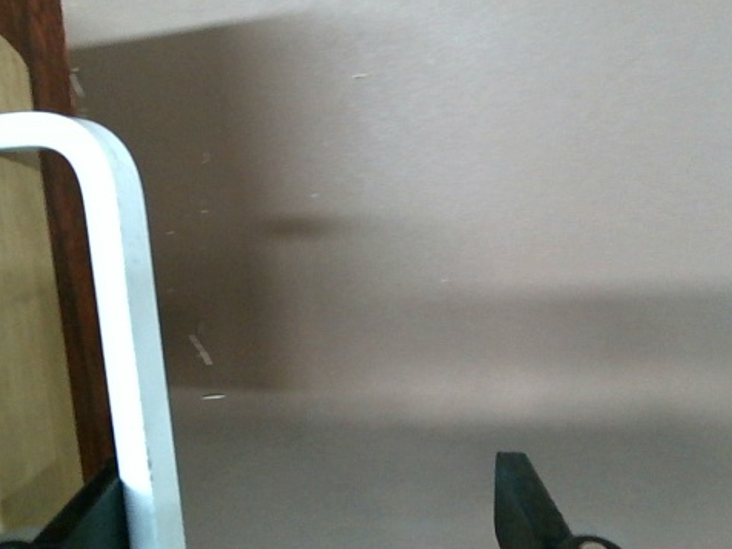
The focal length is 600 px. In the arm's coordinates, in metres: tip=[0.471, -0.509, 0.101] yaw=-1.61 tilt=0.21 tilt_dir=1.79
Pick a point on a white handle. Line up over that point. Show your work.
White handle: at (99, 157)
Where the gripper would land: (385, 345)
Offset right in the image ≈ -0.033 m
Offset up in the image ≈ 0.086 m
Image right, in the arm's axes = (cos(yaw), sin(yaw)) = (cos(-1.61), sin(-1.61)) = (-0.039, -0.999)
Image up, in the arm's axes = (-sin(yaw), cos(yaw)) = (0.999, -0.039)
Move = offset right × image right + offset up × image up = -0.033 × (-0.039, -0.999) + 0.086 × (0.999, -0.039) = (0.087, 0.030) m
New position = tip + move = (0.471, -0.509) + (0.087, 0.030) = (0.558, -0.479) m
Distance to move = √(0.087² + 0.030²) = 0.092 m
Lined up before moving (within 0.02 m)? 0.092 ≥ 0.02, so no
